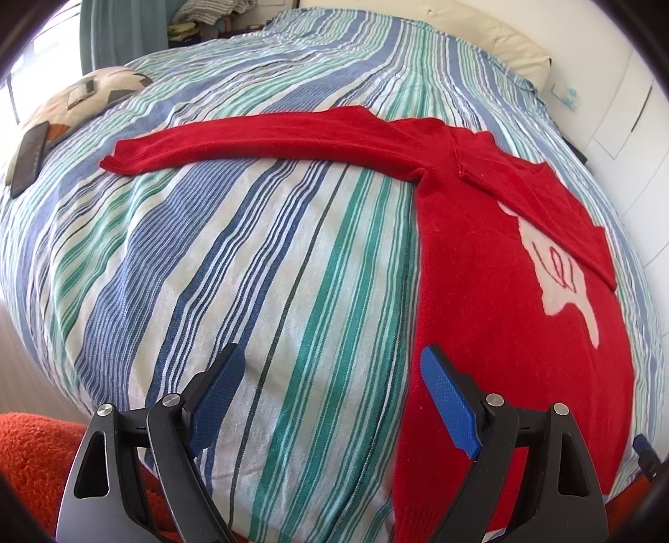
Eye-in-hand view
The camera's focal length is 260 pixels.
point (398,252) z distance from camera:
17 centimetres
point (398,252) distance from point (522,207):
18 centimetres
3D distance between point (131,175) and point (155,383):
20 centimetres
point (193,256) depth (from camera):
14 centimetres
point (155,383) or point (300,254) nearer camera:
point (155,383)
point (505,220) z distance from camera:
20 centimetres
